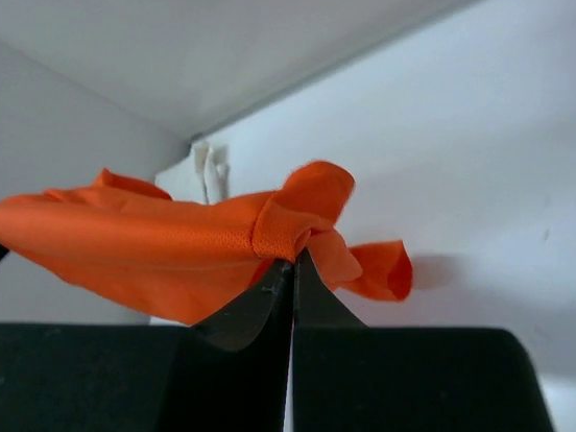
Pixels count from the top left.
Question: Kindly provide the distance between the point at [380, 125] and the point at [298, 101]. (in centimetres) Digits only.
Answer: 20.3

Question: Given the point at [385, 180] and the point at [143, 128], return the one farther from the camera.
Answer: point at [143, 128]

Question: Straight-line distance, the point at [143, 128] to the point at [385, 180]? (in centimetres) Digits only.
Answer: 69.3

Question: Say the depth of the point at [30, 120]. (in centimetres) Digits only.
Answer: 82.9

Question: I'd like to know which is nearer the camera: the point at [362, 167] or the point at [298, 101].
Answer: point at [362, 167]

